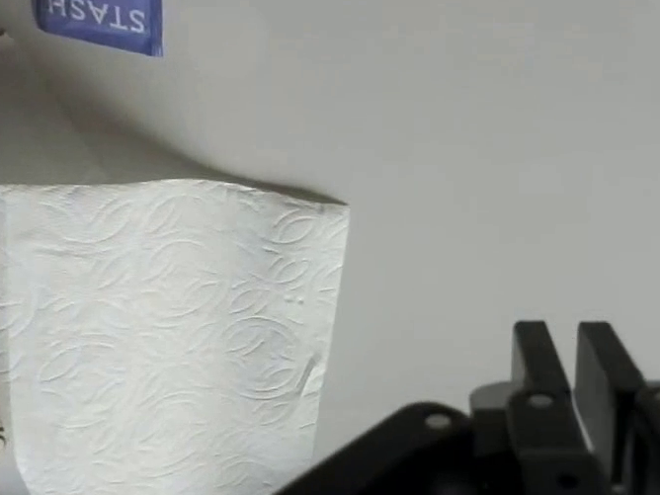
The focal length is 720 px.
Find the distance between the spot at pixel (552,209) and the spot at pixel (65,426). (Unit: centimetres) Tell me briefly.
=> Just about 30.1cm.
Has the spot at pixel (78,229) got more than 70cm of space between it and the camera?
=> No.
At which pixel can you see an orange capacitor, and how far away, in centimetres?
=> I can't see the orange capacitor here.
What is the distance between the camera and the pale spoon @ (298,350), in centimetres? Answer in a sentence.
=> I don't see a pale spoon.
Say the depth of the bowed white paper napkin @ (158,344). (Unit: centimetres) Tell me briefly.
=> 43.9cm, roughly.
